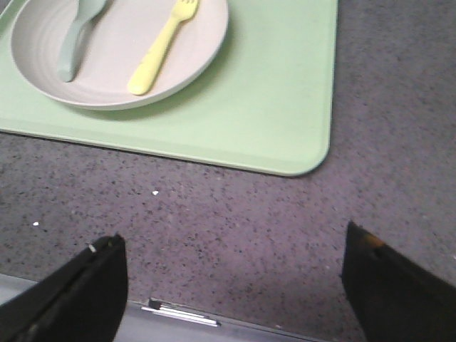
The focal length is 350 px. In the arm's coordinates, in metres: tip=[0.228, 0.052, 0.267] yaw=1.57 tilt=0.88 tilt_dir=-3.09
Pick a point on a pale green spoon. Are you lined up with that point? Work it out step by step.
Pale green spoon: pixel (67, 53)
Going straight down, the gripper lands at: (251, 317)
Gap right in the image ≈ -0.174 m
Gap up in the image ≈ 0.250 m
Image right, in the arm's axes = (cos(yaw), sin(yaw)) = (cos(1.57), sin(1.57)) = (0.001, 1.000)
Image up, in the arm's axes = (-sin(yaw), cos(yaw)) = (-1.000, 0.001)
Move = gap right * image right + gap up * image up = -0.174 * (0.001, 1.000) + 0.250 * (-1.000, 0.001) = (-0.250, -0.174) m
New position = tip + move = (0.228, 0.052) + (-0.250, -0.174) = (-0.022, -0.122) m
Length of the move = sqrt((-0.250)^2 + (-0.174)^2) = 0.305 m
Lined up (within 0.02 m)? 0.305 >= 0.02, so no
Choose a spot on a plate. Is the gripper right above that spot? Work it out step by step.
Plate: pixel (121, 35)
Going straight down, the gripper lands at: (251, 317)
Gap right in the image ≈ -0.129 m
Gap up in the image ≈ 0.289 m
Image right, in the arm's axes = (cos(yaw), sin(yaw)) = (cos(1.57), sin(1.57)) = (0.001, 1.000)
Image up, in the arm's axes = (-sin(yaw), cos(yaw)) = (-1.000, 0.001)
Move = gap right * image right + gap up * image up = -0.129 * (0.001, 1.000) + 0.289 * (-1.000, 0.001) = (-0.289, -0.129) m
New position = tip + move = (0.228, 0.052) + (-0.289, -0.129) = (-0.061, -0.077) m
Length of the move = sqrt((-0.289)^2 + (-0.129)^2) = 0.316 m
Lined up (within 0.02 m)? 0.316 >= 0.02, so no
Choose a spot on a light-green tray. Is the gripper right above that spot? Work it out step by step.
Light-green tray: pixel (255, 113)
Going straight down, the gripper lands at: (251, 317)
Gap right in the image ≈ 0.013 m
Gap up in the image ≈ 0.176 m
Image right, in the arm's axes = (cos(yaw), sin(yaw)) = (cos(1.57), sin(1.57)) = (0.001, 1.000)
Image up, in the arm's axes = (-sin(yaw), cos(yaw)) = (-1.000, 0.001)
Move = gap right * image right + gap up * image up = 0.013 * (0.001, 1.000) + 0.176 * (-1.000, 0.001) = (-0.176, 0.013) m
New position = tip + move = (0.228, 0.052) + (-0.176, 0.013) = (0.052, 0.065) m
Length of the move = sqrt((-0.176)^2 + 0.013^2) = 0.176 m
Lined up (within 0.02 m)? 0.176 >= 0.02, so no
